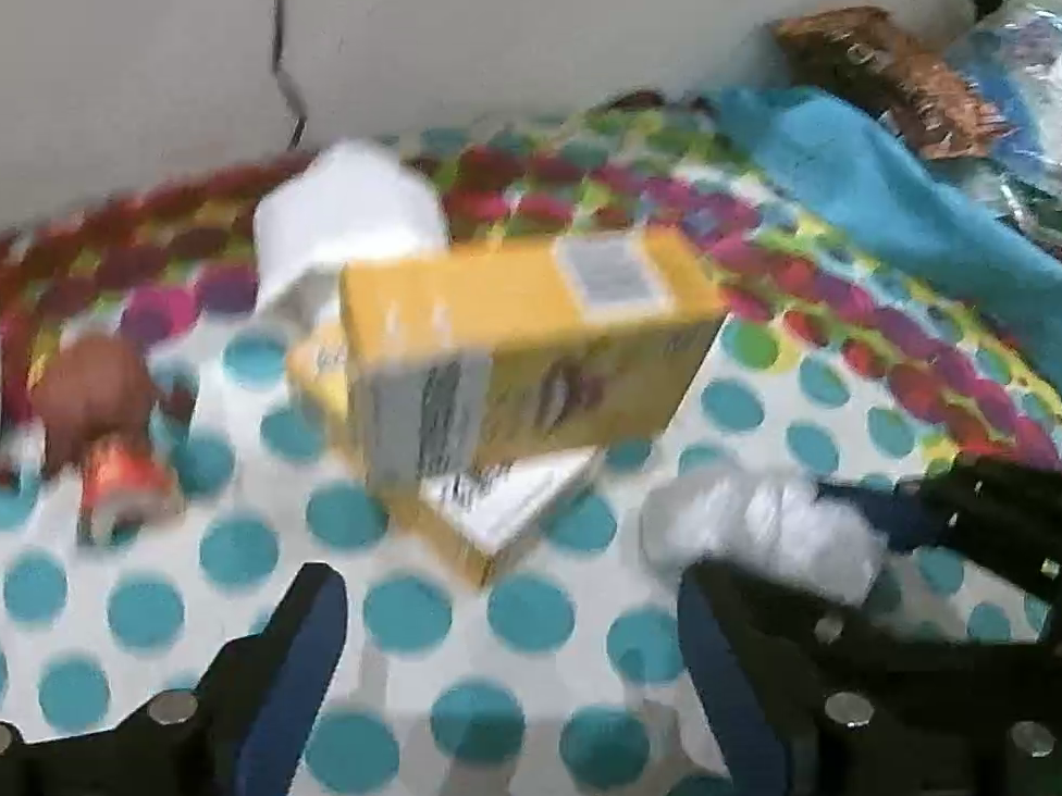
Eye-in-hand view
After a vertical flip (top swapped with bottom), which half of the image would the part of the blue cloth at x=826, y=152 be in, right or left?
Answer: right
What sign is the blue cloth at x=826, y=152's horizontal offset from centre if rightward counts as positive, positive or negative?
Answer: positive
